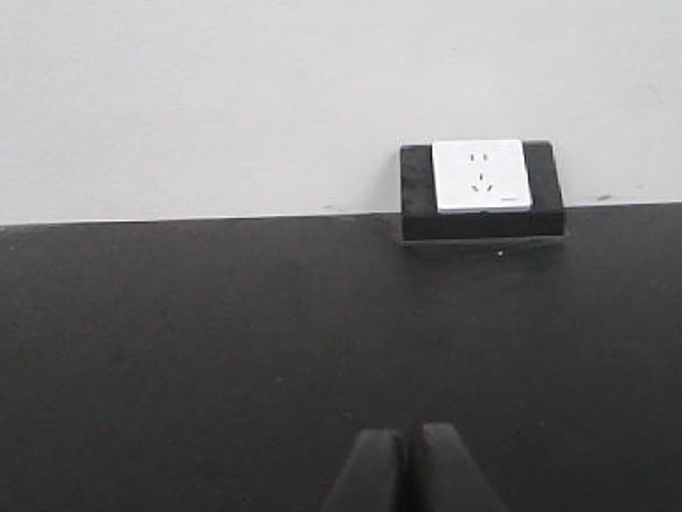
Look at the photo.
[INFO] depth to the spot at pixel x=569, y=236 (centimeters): 77.4
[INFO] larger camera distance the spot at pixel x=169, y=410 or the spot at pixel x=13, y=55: spot at pixel x=13, y=55
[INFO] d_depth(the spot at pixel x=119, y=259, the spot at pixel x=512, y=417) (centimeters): 28.8
